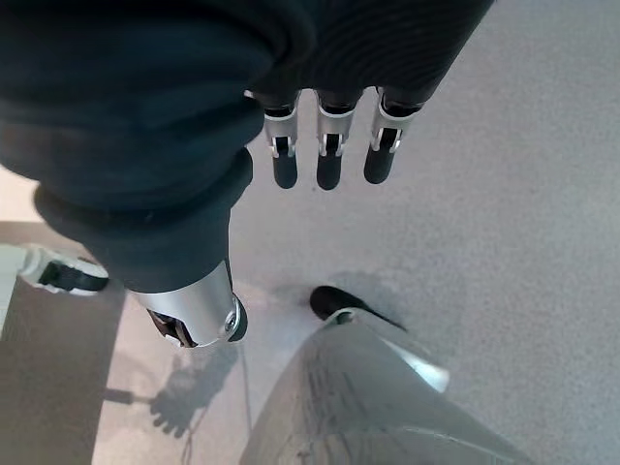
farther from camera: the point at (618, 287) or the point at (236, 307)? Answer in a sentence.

My answer is the point at (618, 287).

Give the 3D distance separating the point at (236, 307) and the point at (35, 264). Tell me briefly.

About 59.2 centimeters apart.

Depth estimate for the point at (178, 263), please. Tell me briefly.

10.0 centimeters, roughly.

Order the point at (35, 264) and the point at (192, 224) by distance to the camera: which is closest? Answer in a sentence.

It looks like the point at (192, 224) is nearer.

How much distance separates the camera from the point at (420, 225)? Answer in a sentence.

The camera is 60.5 centimeters from the point at (420, 225).

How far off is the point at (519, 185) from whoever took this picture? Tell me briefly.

Somewhere near 59.4 centimeters.

